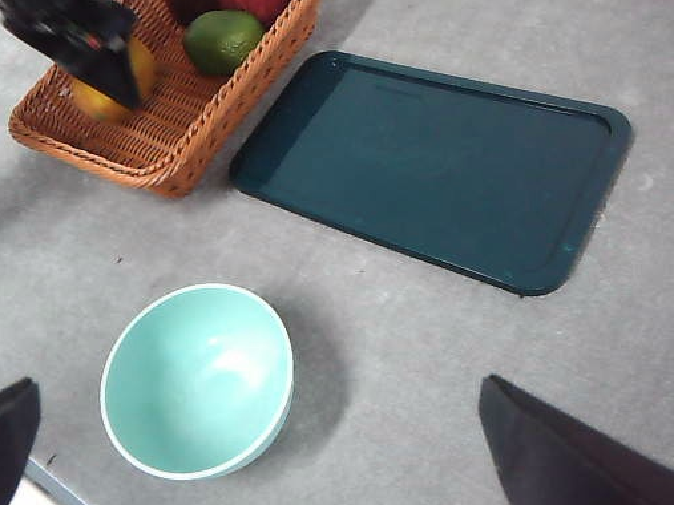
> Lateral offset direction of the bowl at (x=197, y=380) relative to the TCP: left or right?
left
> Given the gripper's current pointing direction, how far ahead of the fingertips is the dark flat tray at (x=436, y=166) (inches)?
13
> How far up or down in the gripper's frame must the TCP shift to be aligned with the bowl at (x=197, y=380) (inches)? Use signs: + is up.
-6
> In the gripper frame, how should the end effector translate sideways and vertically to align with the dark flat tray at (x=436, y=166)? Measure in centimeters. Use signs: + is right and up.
[13, -3]
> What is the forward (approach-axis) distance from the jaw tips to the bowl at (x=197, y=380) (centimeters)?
25
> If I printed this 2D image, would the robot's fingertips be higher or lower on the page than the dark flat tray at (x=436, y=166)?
lower
